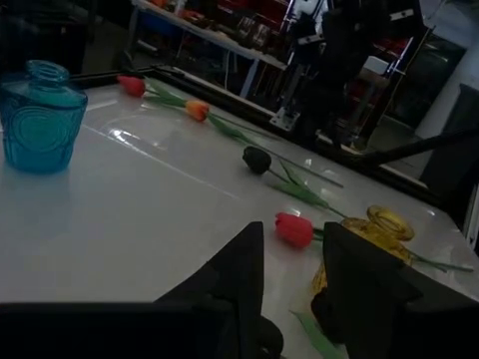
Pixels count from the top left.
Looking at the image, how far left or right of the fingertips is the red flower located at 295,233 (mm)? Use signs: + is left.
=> -23
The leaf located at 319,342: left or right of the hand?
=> right
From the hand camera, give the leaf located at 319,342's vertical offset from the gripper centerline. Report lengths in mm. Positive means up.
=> -147
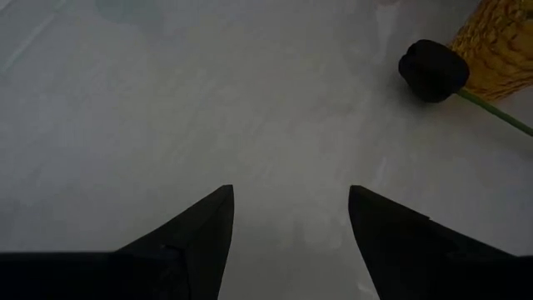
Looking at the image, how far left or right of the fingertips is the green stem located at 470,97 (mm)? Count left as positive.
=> -136
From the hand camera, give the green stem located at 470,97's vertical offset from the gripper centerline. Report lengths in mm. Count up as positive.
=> 27
